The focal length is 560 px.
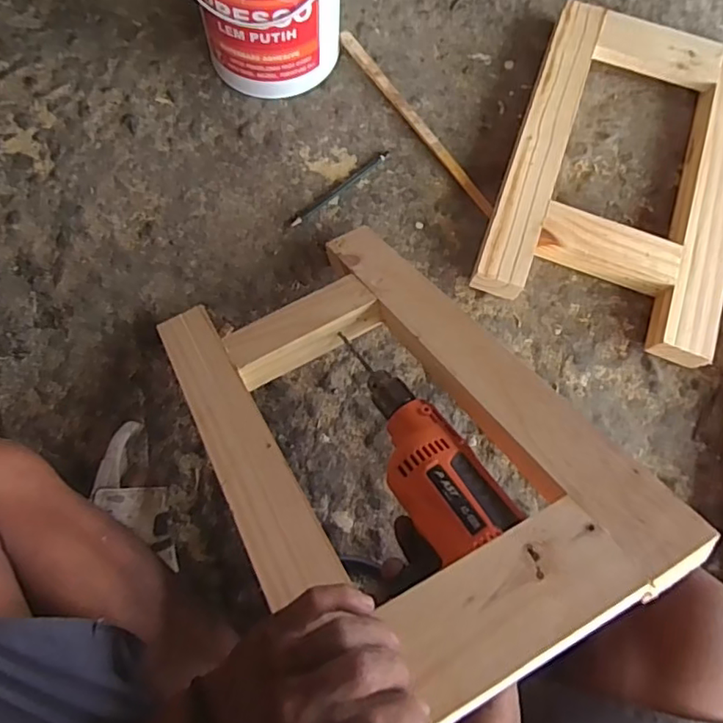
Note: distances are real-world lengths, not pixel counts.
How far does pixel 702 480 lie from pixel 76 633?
0.60 meters

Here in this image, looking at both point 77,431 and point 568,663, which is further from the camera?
point 77,431

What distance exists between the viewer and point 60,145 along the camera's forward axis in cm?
66.2

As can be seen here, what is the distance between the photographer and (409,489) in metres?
0.44

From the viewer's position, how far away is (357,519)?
1.923ft

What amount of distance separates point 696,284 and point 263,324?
0.48 meters

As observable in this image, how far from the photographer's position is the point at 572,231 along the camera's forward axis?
2.118ft

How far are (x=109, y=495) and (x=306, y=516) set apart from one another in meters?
0.18

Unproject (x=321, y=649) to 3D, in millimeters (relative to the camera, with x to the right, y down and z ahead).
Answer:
(-22, 153, 308)

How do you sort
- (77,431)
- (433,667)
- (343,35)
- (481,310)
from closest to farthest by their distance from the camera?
(433,667)
(77,431)
(481,310)
(343,35)

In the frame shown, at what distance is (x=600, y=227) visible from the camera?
650mm

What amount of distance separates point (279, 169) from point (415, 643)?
54.6cm

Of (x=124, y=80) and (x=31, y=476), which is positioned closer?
(x=31, y=476)

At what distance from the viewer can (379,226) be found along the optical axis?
67.6cm

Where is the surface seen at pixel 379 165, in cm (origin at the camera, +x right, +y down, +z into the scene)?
(2.0, -24.7, 69.4)

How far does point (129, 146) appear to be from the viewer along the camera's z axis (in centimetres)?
67.1

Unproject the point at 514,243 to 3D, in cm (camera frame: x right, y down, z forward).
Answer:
(16.9, -13.3, 63.4)

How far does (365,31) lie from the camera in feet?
2.47

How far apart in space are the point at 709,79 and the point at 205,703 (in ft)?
2.83

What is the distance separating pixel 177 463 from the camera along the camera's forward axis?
1.895ft

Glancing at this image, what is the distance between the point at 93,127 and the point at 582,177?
624 mm

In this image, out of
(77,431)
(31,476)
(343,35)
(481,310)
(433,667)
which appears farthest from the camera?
(343,35)

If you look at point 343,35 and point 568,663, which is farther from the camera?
point 343,35
